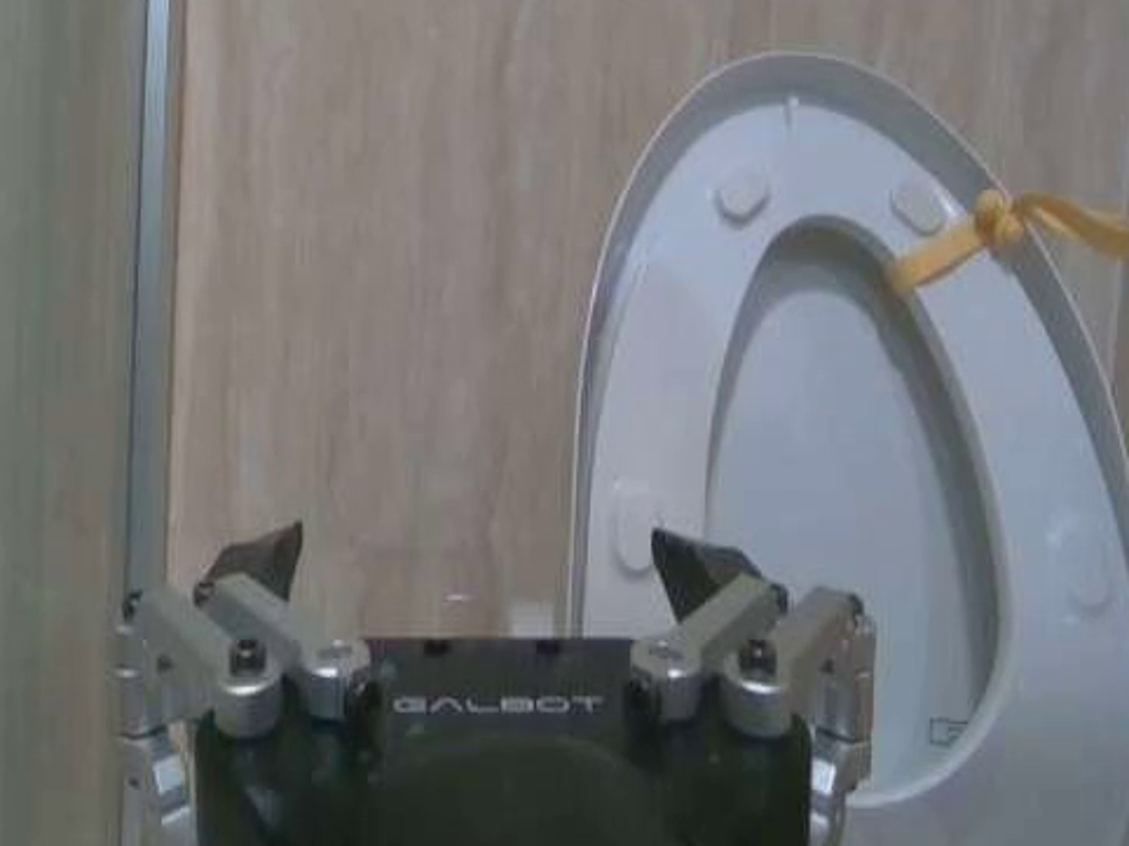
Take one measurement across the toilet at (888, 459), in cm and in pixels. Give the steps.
Physical span: about 36.3 cm
Edge pixels: (577, 459), (1125, 459)
Span in the image = 1125 - 577 = 548 px
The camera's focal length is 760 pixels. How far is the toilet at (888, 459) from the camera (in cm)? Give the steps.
Depth = focal length * physical span / span in the image = 760 * 36.3 / 548 = 50.3 cm
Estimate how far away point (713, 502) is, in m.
0.553
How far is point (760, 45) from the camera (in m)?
0.817
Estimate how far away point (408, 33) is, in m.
0.823
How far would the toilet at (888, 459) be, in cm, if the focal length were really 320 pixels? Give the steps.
Depth = focal length * physical span / span in the image = 320 * 36.3 / 548 = 21.2 cm
